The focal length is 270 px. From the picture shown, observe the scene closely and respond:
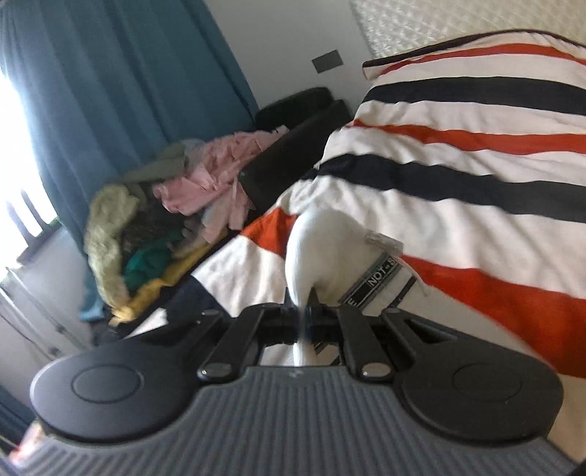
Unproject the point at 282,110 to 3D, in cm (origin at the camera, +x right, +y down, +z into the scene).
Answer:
(-9.7, -69.7, 152.1)

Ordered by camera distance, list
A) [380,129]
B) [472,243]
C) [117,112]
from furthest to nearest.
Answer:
[117,112] > [380,129] > [472,243]

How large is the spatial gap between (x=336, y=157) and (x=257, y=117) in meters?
1.317

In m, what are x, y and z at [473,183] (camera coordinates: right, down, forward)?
(0.264, -0.066, 0.348)

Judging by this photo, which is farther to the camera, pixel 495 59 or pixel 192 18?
pixel 192 18

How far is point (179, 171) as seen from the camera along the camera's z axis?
111.5cm

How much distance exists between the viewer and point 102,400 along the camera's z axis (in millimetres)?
37

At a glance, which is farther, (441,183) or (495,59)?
(495,59)

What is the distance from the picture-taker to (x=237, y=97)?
1.639 meters

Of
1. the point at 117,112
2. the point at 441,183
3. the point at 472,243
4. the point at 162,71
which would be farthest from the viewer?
the point at 162,71

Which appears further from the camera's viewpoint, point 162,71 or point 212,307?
point 162,71

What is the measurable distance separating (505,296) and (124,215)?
1.237 m

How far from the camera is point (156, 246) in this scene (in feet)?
3.108

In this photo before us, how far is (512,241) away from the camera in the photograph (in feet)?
0.811

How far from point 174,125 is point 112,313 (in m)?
1.065

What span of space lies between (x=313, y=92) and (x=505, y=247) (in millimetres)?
1350

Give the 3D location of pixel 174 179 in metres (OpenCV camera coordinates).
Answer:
(-0.537, -0.205, 1.084)

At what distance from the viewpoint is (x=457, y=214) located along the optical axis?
321 mm

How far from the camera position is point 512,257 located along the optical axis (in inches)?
9.23

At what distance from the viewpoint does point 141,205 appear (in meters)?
1.046

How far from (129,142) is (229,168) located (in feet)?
2.190

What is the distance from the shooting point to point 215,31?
1422 mm

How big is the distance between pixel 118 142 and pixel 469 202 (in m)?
1.508
